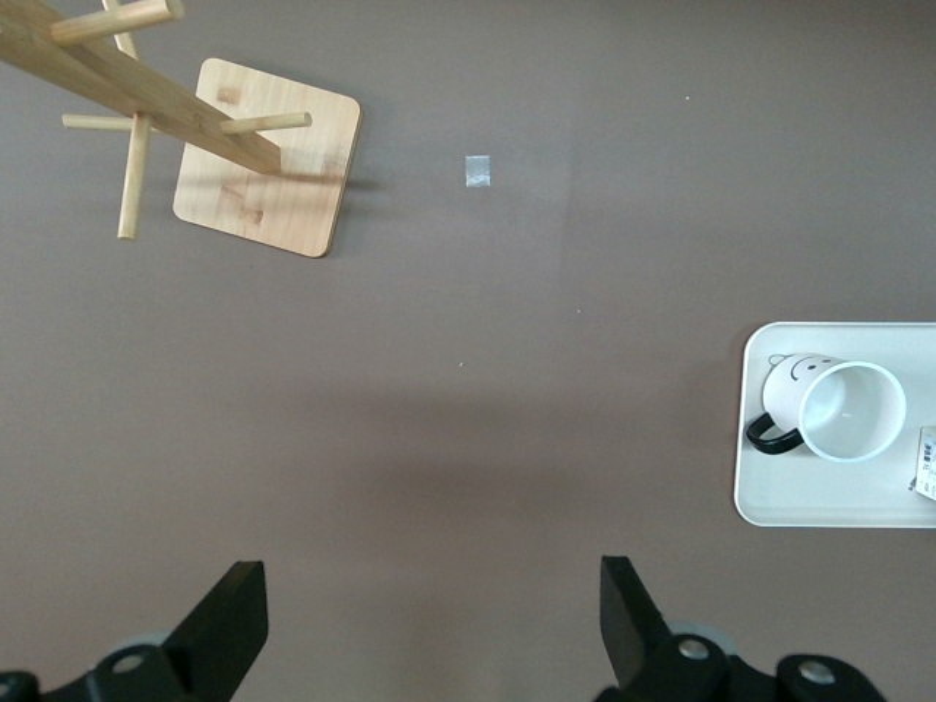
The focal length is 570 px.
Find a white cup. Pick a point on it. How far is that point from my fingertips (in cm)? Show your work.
Where the fingertips would meet: at (437, 571), depth ≈ 16.4 cm
White cup: at (843, 408), depth ≈ 57.6 cm
Forward = object depth - fingertip depth = 57.6 - 16.4 = 41.2 cm
Right of the fingertips ≈ 39.0 cm
Down from the fingertips ≈ -1.0 cm
Straight-line distance = sqrt(forward^2 + right^2 + down^2) = sqrt(41.2^2 + 39.0^2 + (-1.0)^2) = 56.7 cm
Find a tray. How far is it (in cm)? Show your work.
Location: (794, 489)
Edge pixels: (834, 525), (836, 323)
Span in the image = sqrt((836 - 834)^2 + (525 - 323)^2) = 202 px
Real span ≈ 21.9 cm
Distance from the camera = focal length * real span / span in the image = 570 * 21.9 / 202 = 61.8 cm
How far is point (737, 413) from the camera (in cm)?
59.3
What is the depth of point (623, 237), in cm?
56.9
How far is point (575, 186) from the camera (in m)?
0.563
